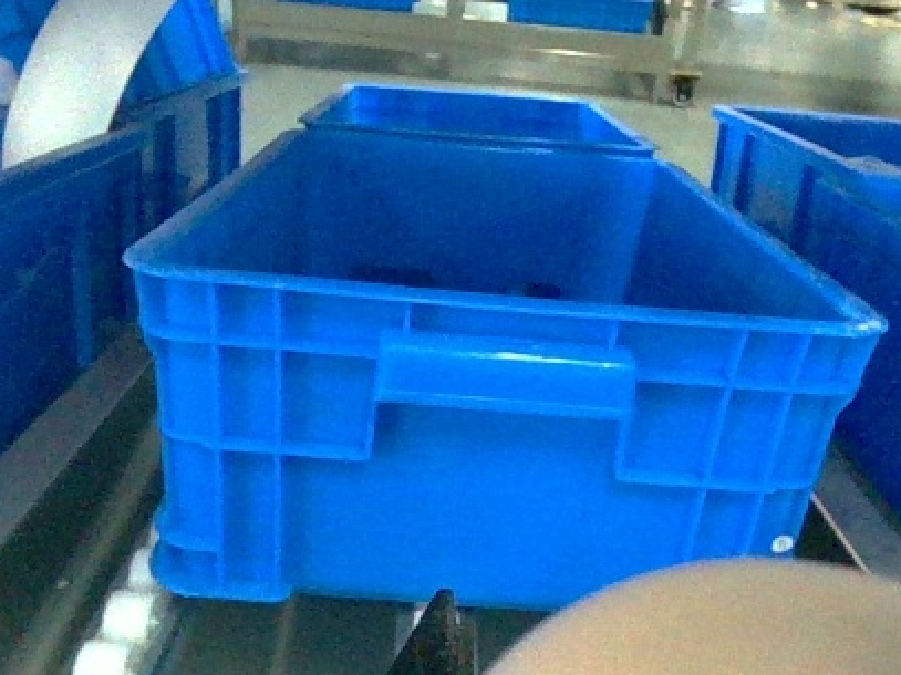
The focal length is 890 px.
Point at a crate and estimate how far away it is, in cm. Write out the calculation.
Location: (516, 377)
Endpoints: (156, 359), (855, 384)
Size in the image = sqrt((855 - 156)^2 + (384 - 359)^2) = 699 px
True size: about 29.0 cm
Depth = focal length * true size / size in the image = 890 * 29.0 / 699 = 36.9 cm
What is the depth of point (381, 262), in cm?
78.2
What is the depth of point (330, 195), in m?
0.755
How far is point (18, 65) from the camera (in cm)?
72.2
